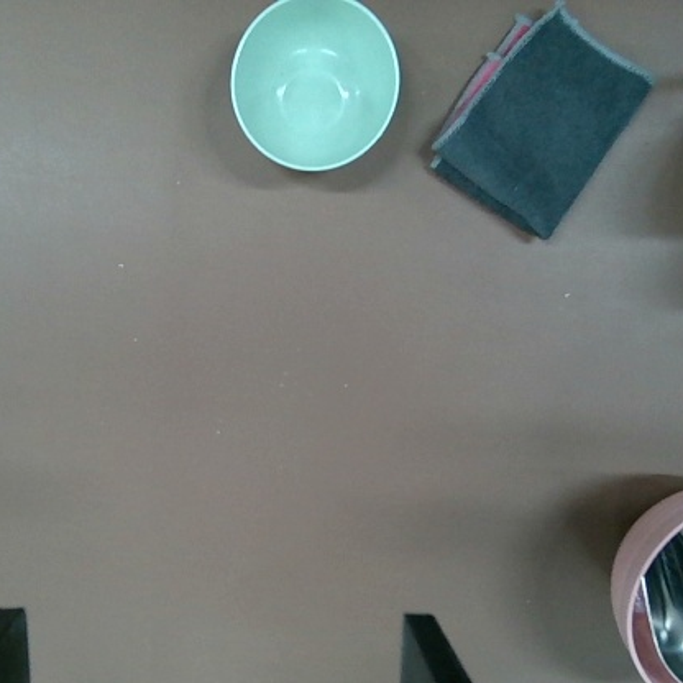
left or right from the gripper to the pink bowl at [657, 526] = right
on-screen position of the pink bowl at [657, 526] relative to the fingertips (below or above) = above
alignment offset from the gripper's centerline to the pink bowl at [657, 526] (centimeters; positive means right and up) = (31.7, -7.6)
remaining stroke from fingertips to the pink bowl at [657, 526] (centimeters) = 30.9
